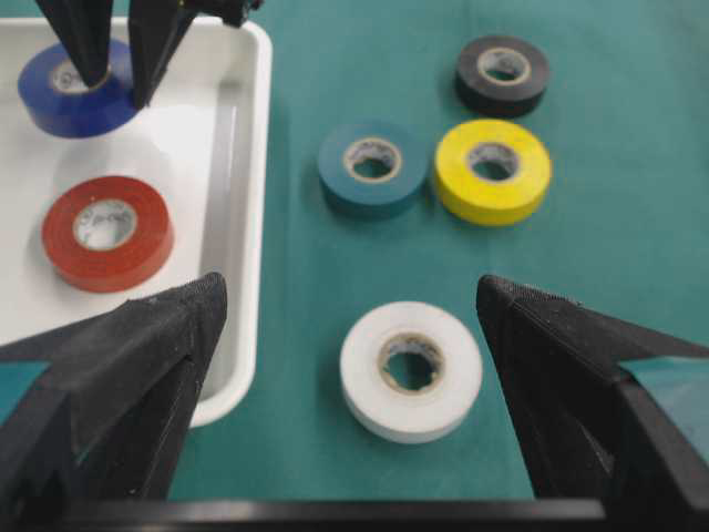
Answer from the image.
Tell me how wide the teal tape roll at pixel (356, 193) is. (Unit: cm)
My estimate is 7.0 centimeters.
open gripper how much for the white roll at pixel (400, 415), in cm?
roughly 7.6 centimeters
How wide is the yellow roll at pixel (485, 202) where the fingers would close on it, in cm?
About 7.4 centimeters.
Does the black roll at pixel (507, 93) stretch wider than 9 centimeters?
No
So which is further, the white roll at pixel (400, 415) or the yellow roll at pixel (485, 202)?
The yellow roll is the farther one.
